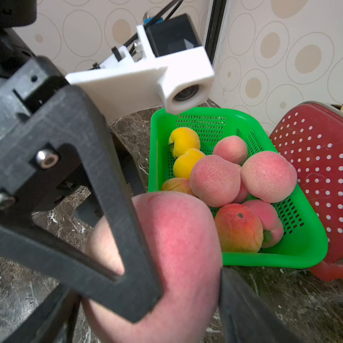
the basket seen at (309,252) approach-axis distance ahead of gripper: 0.129 m
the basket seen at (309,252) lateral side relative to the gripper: right
